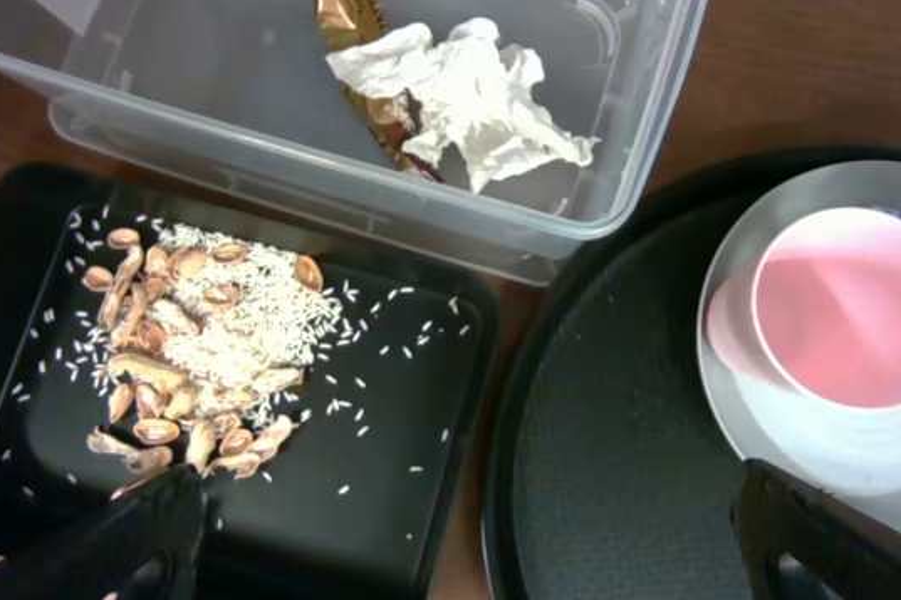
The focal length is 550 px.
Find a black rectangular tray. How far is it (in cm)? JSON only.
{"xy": [311, 542], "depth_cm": 28.0}
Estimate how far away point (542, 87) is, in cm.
31.4
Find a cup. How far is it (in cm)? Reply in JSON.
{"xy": [839, 314], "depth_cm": 24.8}
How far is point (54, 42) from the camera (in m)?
0.289
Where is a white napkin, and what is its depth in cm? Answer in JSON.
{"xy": [467, 79], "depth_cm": 26.9}
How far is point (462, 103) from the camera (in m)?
0.269
